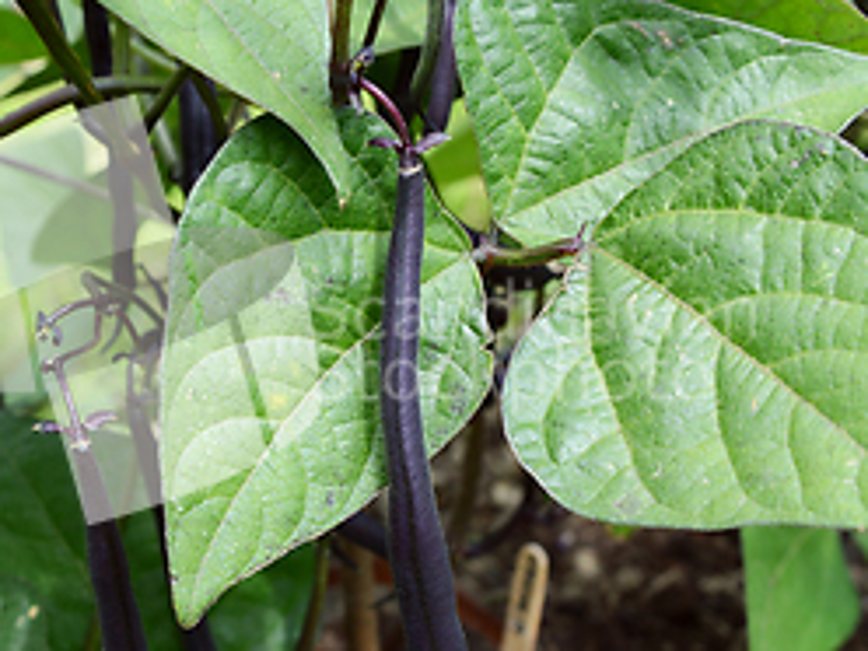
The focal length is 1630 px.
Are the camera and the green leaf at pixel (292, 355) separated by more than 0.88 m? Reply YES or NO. NO
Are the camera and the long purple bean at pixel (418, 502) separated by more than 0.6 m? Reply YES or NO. NO
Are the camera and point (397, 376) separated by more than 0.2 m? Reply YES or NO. YES
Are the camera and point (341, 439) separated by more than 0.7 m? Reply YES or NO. NO
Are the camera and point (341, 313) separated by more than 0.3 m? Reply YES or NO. YES
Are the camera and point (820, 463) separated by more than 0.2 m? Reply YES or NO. YES
